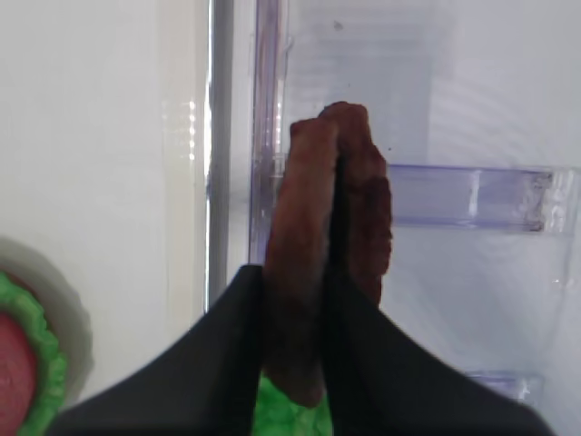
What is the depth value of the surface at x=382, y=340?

Somewhere near 8.1 cm.

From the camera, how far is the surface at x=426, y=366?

Depth: 7.2 cm.

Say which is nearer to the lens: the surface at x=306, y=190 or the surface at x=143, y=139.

Looks like the surface at x=306, y=190.

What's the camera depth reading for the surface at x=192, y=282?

The surface at x=192, y=282 sits about 24.4 cm away.

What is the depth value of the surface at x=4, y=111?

Its depth is about 21.7 cm.

